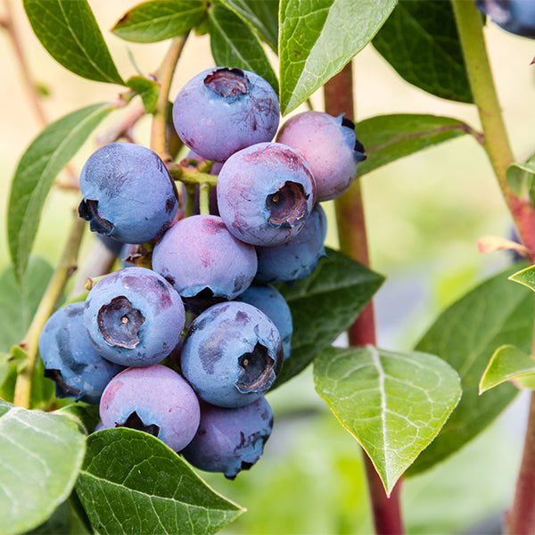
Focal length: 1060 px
viewer distance to the twig at (46,310): 6.7 inches.
viewer distance to the surface at (407,56): 7.9 inches.
viewer distance to the surface at (252,126): 6.1 inches.
viewer distance to the surface at (449,315): 8.9 inches.
viewer distance to the blueberry at (225,112): 6.1 inches.
viewer distance to the cluster of blueberry at (203,271): 5.9 inches.
depth at the surface at (344,264): 7.6 inches.
